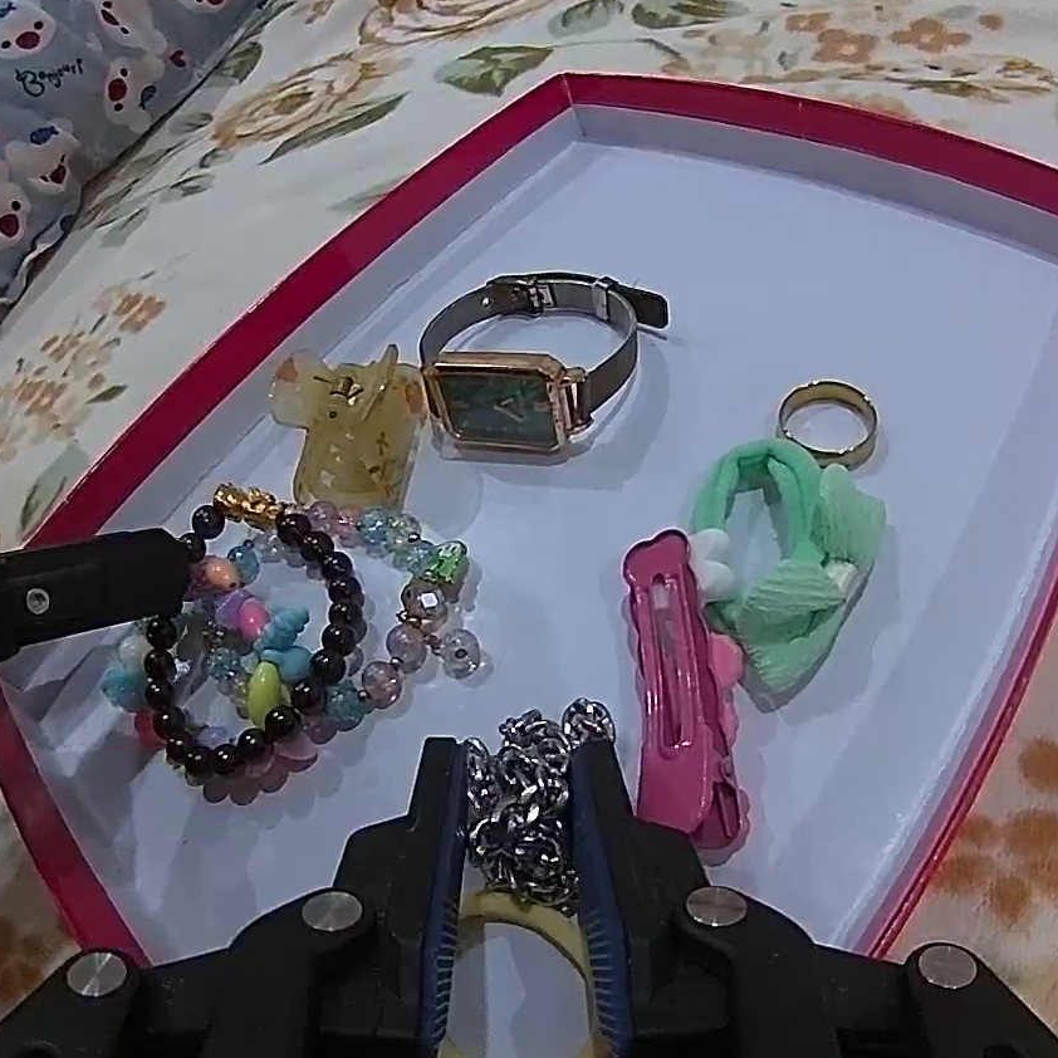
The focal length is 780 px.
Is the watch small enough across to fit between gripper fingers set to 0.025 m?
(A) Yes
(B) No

B

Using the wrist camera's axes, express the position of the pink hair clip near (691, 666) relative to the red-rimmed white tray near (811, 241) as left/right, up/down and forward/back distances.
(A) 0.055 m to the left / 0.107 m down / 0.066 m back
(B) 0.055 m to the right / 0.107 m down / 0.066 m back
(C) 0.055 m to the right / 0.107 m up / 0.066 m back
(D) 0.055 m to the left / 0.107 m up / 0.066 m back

A

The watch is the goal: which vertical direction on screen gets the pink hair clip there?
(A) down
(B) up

B

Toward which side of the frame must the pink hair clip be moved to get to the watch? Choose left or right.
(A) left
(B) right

A

